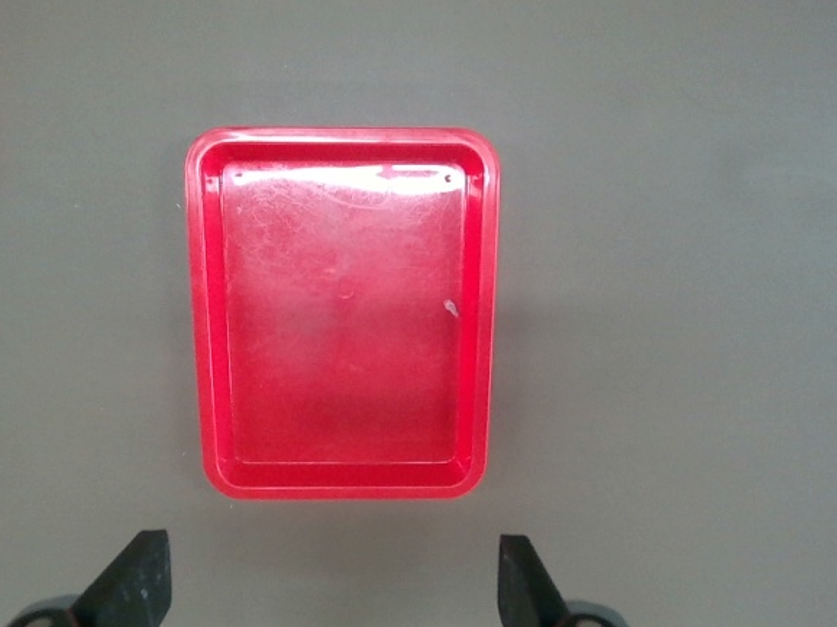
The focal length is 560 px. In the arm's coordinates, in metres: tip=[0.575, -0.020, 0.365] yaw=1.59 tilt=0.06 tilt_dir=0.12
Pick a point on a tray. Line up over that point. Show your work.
Tray: at (342, 243)
Going straight down, the gripper lands at: (359, 339)
Gap right in the picture ≈ -0.013 m
Gap up in the picture ≈ 0.088 m
Picture right, in the arm's axes = (cos(yaw), sin(yaw)) = (cos(1.59), sin(1.59)) = (-0.019, 1.000)
Picture up, in the arm's axes = (-sin(yaw), cos(yaw)) = (-1.000, -0.019)
Move = gap right * picture right + gap up * picture up = -0.013 * (-0.019, 1.000) + 0.088 * (-1.000, -0.019) = (-0.088, -0.015) m
New position = tip + move = (0.575, -0.020) + (-0.088, -0.015) = (0.487, -0.035) m
Distance to move = sqrt((-0.088)^2 + (-0.015)^2) = 0.089 m
Already lined up (within 0.02 m)? 0.089 >= 0.02, so no
